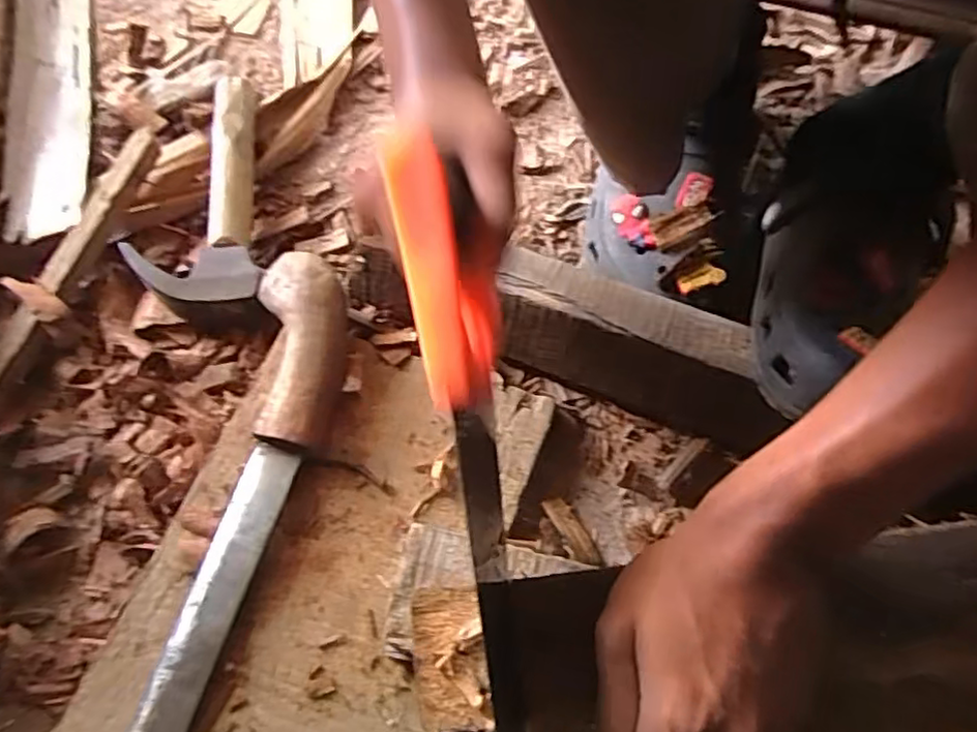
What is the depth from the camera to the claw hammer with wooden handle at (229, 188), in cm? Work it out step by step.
Edge pixels: (223, 78), (231, 314)
Actual span across the view ≈ 17.8 cm
Span in the image = √((231 − 223)² + (314 − 78)²) = 236 px
Focal length ≈ 670 px
Distance from the camera = focal length × actual span ÷ span in the image = 670 × 17.8 ÷ 236 = 50.5 cm
